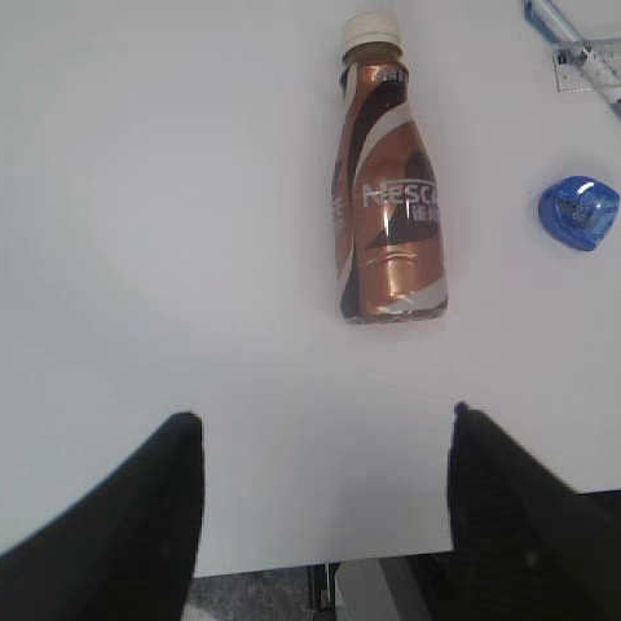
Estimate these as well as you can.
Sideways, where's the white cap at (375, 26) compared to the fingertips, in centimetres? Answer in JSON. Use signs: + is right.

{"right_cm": 2.8}

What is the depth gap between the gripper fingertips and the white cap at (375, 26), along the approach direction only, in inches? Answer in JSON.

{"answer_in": 10.5}

